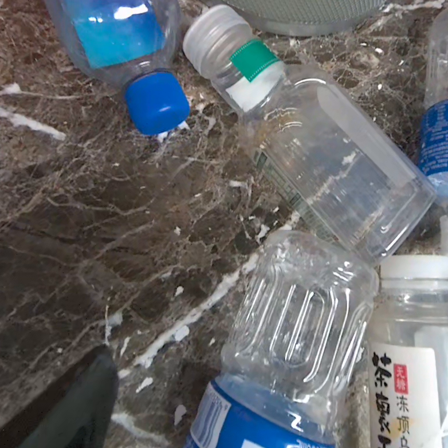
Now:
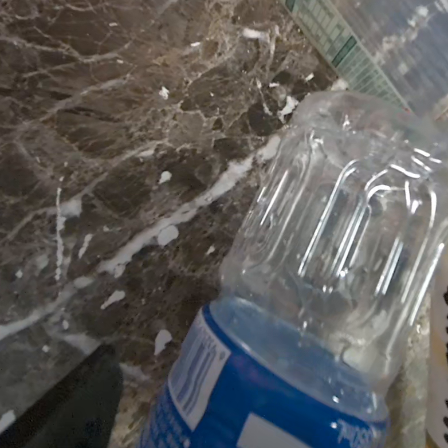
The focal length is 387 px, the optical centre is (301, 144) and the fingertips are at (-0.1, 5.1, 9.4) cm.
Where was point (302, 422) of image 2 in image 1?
[277, 443]
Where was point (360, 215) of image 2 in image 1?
[304, 311]
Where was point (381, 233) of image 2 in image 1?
[319, 321]
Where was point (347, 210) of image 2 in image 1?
[297, 308]
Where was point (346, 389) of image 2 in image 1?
[303, 423]
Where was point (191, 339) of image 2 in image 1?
[205, 401]
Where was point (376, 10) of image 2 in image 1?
[310, 174]
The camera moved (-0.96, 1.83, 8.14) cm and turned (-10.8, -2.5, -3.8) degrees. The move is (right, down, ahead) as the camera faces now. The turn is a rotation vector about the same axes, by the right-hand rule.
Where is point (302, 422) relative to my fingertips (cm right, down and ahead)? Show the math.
In image 1: (277, 443)
Lens distortion: small, but non-square pixels can throw off triangulation
Depth by eye ≈ 9.0 cm
Right of the camera ≈ 0.0 cm
Down from the camera ≈ 6.0 cm
From the fingertips = (right, down, depth) - fingertips = (0.0, 6.0, 9.0) - (-0.1, 5.1, 9.4) = (0.1, 0.9, -0.4) cm
Between the fingers? yes
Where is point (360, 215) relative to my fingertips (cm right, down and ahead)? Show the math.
In image 1: (304, 311)
Lens distortion: small
With the camera's turn undone = (304, 311) rotated by (10.8, 2.5, 3.8) degrees = (312, 231)
Parallax in x = 312 - 360 = -48 px
Pixels from centre = 312 - 301 = 11 px
Depth = (focal length · move right - pixels from centre · move ahead) / parallax = (387 · (-0.96) - 11 · 8.14) / (-48) = (-371.52 - 89.54) / (-48) = -461.06 / (-48) = 9.6 cm
Right of the camera ≈ 1.4 cm
Down from the camera ≈ 1.6 cm
From the fingertips = (right, down, depth) - fingertips = (1.4, 1.6, 9.6) - (-0.1, 5.1, 9.4) = (1.5, -3.5, 0.2) cm
Between the fingers? no
